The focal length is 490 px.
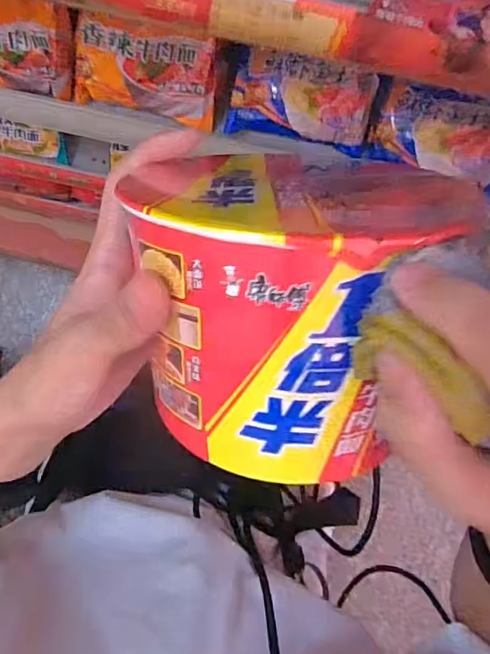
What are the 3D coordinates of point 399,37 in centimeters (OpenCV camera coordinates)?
(9.9, -18.6, 30.5)

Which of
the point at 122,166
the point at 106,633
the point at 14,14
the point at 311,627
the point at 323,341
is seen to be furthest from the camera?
the point at 14,14

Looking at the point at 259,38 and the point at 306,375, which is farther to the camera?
the point at 259,38

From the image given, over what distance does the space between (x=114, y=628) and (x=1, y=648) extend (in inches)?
2.24

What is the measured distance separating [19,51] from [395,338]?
49.1cm

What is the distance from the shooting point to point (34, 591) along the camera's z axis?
1.002ft

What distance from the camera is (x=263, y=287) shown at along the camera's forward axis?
0.156 m

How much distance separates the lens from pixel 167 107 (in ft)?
1.639

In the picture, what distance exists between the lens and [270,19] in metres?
0.293

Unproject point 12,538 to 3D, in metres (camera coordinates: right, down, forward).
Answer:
(-0.168, 0.149, 0.363)

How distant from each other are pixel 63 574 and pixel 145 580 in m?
0.053

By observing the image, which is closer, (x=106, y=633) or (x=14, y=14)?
(x=106, y=633)

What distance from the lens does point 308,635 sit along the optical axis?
1.123ft

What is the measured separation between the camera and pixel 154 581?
319 millimetres

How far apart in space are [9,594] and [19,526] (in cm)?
8.4

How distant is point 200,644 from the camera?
0.896 feet

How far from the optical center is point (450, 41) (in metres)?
0.301

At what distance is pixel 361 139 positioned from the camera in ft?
1.751

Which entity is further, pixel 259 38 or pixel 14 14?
pixel 14 14

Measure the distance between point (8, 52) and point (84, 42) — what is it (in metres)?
0.082

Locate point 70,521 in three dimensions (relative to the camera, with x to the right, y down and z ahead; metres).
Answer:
(-0.132, 0.142, 0.381)

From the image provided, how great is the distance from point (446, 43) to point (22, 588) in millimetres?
423

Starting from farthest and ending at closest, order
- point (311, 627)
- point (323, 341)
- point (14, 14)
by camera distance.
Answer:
point (14, 14) → point (311, 627) → point (323, 341)
